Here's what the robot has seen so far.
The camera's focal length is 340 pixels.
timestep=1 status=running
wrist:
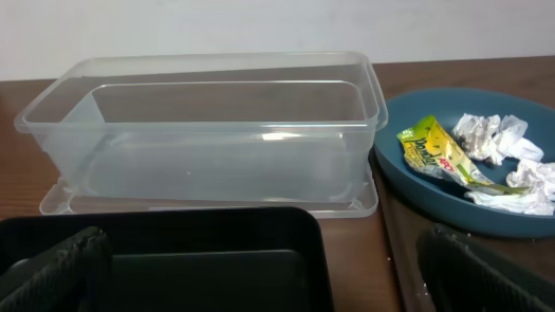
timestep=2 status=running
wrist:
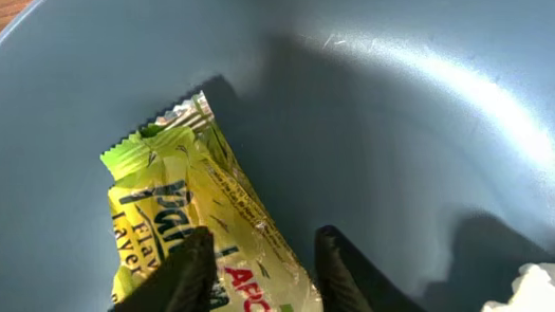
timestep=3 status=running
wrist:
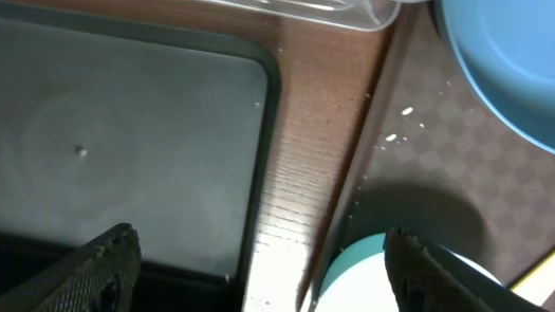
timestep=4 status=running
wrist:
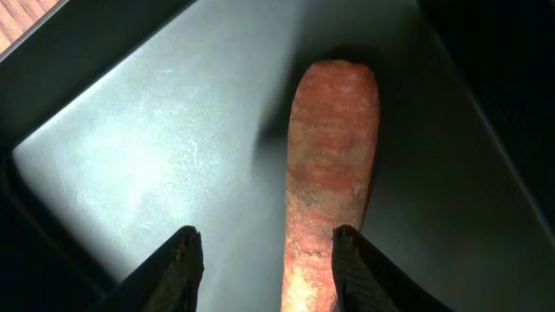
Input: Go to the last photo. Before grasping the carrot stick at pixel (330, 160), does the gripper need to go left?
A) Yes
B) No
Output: B
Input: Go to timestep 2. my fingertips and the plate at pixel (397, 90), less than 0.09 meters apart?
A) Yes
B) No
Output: A
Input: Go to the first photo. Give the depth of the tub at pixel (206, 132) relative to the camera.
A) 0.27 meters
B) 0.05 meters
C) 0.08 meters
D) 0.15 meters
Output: A
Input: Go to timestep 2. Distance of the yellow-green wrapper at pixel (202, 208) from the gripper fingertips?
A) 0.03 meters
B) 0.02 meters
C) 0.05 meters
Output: B
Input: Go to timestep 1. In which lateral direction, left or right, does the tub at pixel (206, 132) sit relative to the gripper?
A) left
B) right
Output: A
